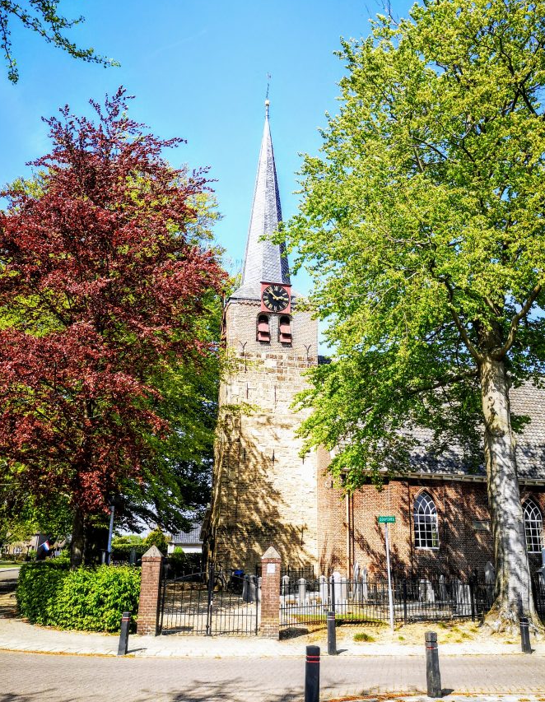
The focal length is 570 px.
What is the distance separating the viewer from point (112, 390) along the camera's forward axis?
40.9 ft

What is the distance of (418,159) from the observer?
15.2 m

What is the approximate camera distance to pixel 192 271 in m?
13.6

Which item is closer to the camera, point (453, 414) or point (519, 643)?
point (519, 643)

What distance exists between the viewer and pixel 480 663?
10.7 m

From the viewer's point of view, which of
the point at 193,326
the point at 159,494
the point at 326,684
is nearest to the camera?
the point at 326,684

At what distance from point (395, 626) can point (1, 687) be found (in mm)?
9760

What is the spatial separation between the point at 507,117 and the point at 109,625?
1546 cm

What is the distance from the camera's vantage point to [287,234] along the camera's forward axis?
16.0 metres

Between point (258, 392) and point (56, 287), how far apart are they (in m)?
13.8

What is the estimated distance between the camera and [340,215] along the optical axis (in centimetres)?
1557

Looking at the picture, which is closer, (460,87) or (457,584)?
(460,87)

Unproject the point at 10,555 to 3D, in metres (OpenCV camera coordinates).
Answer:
(-25.59, 19.89, 56.63)

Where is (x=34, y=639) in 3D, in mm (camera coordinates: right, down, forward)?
(-5065, 6157, 12422)

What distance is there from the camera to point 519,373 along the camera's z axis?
16.8m

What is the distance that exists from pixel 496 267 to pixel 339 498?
13.3m

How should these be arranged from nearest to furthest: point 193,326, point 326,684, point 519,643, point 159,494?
point 326,684 → point 519,643 → point 193,326 → point 159,494

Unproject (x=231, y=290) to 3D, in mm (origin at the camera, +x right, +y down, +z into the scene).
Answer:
(-2028, -3013, 28237)

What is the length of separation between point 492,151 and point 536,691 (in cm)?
1131

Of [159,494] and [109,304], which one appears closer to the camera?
[109,304]

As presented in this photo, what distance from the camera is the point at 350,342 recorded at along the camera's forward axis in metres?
13.8

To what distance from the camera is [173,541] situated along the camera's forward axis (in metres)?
55.8

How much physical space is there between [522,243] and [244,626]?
467 inches
